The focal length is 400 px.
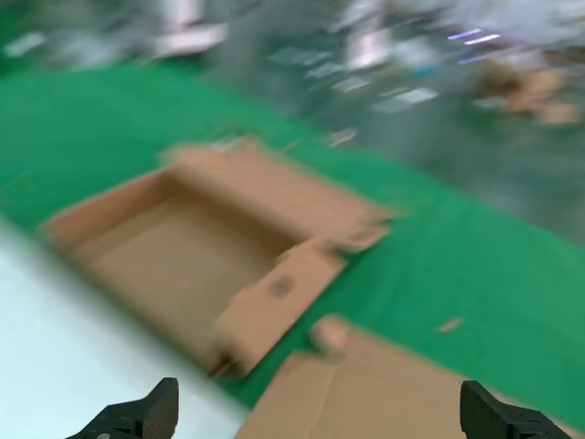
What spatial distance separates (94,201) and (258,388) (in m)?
0.274

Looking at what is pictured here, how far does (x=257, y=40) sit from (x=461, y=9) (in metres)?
2.121

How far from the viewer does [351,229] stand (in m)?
0.553

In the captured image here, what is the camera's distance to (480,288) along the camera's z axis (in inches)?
20.87

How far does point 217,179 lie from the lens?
0.537 meters

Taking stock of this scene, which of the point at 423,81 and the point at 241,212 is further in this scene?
the point at 423,81

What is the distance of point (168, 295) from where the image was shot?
424 millimetres

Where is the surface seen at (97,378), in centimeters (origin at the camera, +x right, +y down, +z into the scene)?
(-16.4, 13.4, 33.2)

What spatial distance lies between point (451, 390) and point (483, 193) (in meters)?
2.291

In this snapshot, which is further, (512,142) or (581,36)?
(581,36)

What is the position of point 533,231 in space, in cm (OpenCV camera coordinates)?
(40.7, 2.0, 65.9)

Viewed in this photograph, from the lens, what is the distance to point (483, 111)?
350.8 centimetres

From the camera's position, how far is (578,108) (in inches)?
152.54

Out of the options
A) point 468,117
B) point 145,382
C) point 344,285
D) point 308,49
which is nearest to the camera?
point 145,382

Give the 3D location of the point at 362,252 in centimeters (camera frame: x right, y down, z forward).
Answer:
(9.7, 4.5, 54.8)

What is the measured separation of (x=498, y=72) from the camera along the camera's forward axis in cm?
364.2

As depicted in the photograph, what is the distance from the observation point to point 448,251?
58.2 centimetres

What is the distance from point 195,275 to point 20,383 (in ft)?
0.619

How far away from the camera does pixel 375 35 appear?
4.110 m

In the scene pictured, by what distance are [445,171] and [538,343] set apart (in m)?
2.250

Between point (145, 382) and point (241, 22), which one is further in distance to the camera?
point (241, 22)

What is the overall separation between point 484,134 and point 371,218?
3075 mm

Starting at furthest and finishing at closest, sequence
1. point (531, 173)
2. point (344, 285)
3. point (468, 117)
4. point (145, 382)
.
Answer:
point (468, 117), point (531, 173), point (344, 285), point (145, 382)
